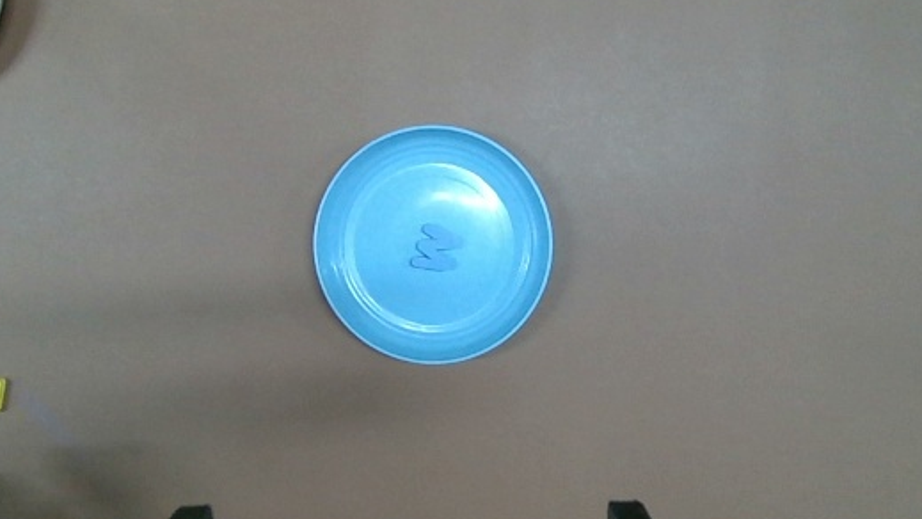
The distance between the lens and the blue plate is 58.4cm.
The blue plate has a width of 19.6cm.
